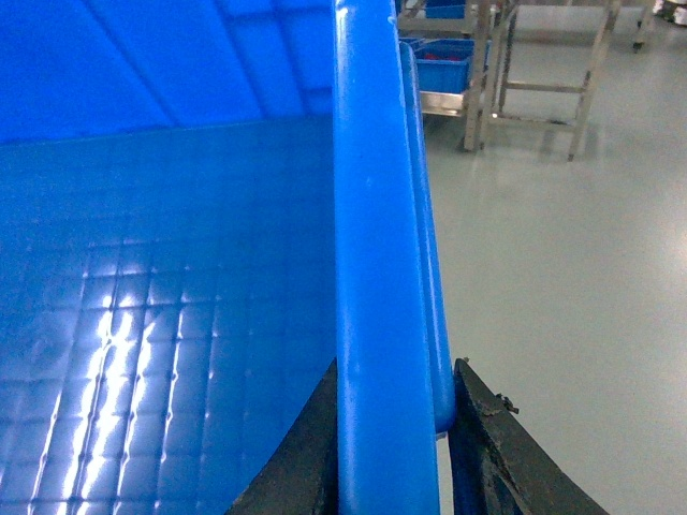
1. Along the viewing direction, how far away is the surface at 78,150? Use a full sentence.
Relative to the camera, the surface at 78,150 sits at a depth of 30.2cm.
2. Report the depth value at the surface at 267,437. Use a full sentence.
The range from the camera to the surface at 267,437 is 21.8cm.
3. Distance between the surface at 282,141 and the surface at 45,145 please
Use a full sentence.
From the surface at 282,141 to the surface at 45,145 it is 18.2cm.
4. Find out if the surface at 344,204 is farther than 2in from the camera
yes
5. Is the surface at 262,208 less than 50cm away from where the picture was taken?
yes
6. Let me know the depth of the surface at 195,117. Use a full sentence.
Measured from the camera, the surface at 195,117 is 28.4cm away.
